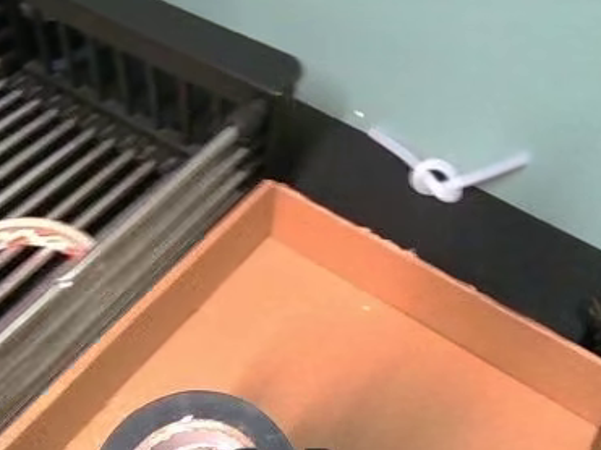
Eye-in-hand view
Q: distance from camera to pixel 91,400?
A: Approximately 26.4 centimetres.
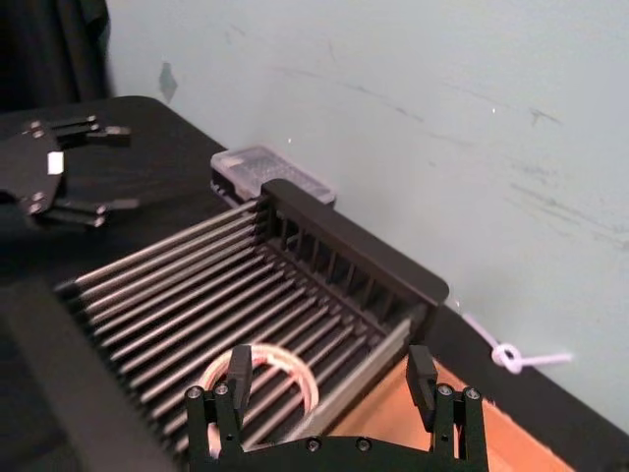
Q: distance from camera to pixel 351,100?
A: Approximately 41.4 centimetres.
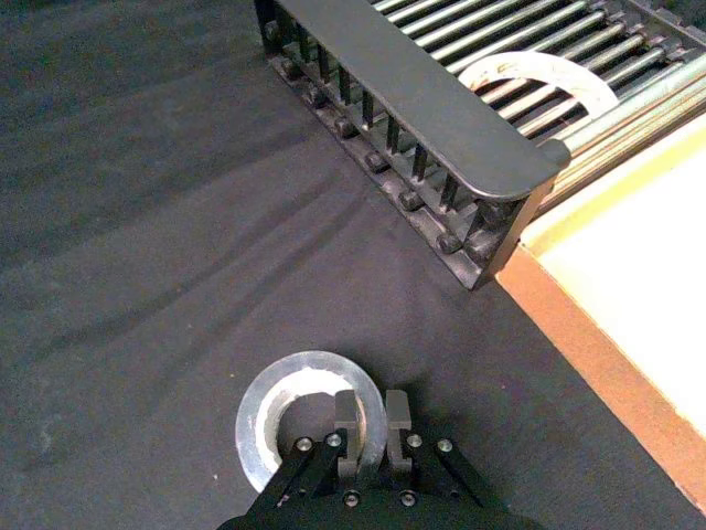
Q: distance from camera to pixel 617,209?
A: Approximately 23.2 centimetres.
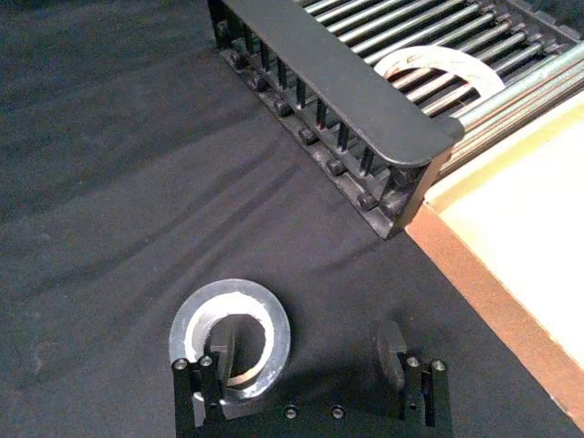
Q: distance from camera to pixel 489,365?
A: Approximately 18.5 centimetres.
